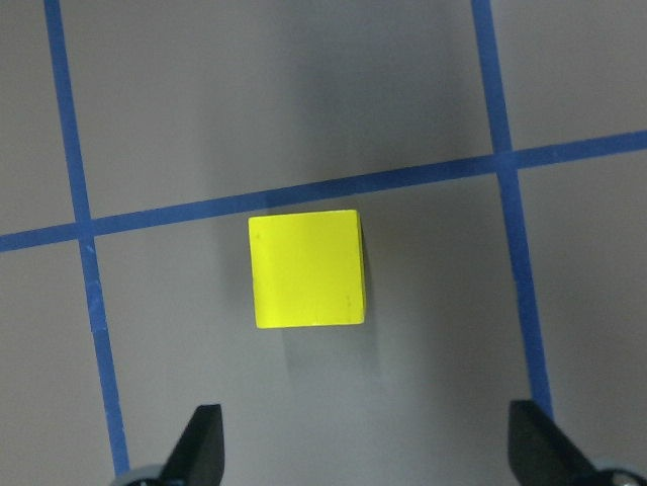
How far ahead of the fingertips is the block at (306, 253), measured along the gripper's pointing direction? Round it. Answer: ~5 centimetres
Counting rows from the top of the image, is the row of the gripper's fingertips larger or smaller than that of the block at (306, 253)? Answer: Larger
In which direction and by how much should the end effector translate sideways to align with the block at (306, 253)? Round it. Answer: Left by 2 centimetres
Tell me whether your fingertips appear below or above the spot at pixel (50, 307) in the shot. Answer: Below
